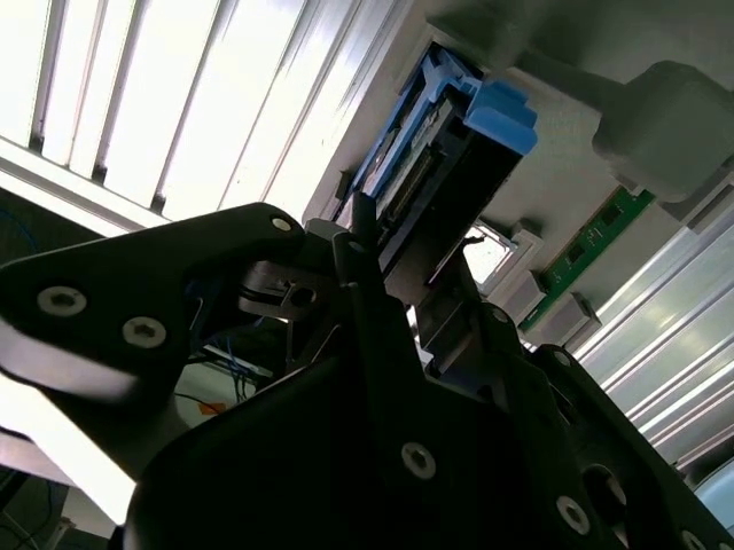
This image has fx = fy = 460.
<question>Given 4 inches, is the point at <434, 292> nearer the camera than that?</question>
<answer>No</answer>
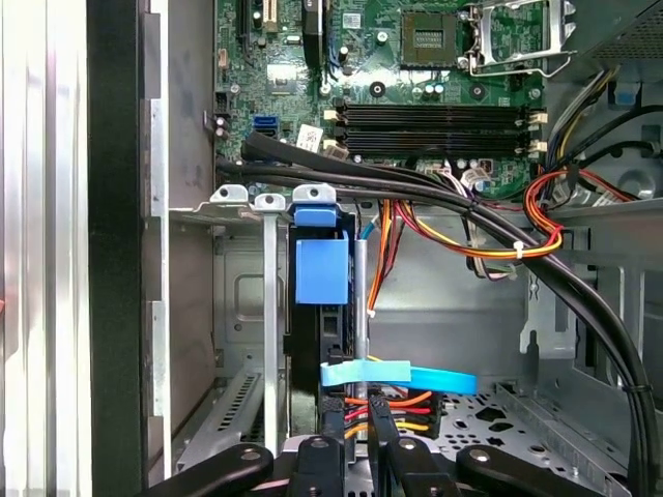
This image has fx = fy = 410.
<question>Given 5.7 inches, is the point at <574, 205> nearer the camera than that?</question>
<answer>No</answer>
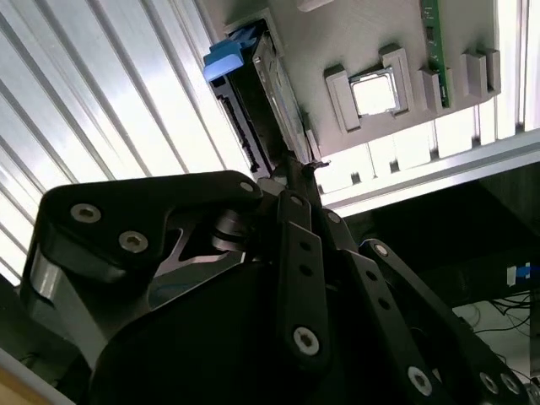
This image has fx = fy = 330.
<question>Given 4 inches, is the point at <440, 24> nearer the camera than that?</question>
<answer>No</answer>
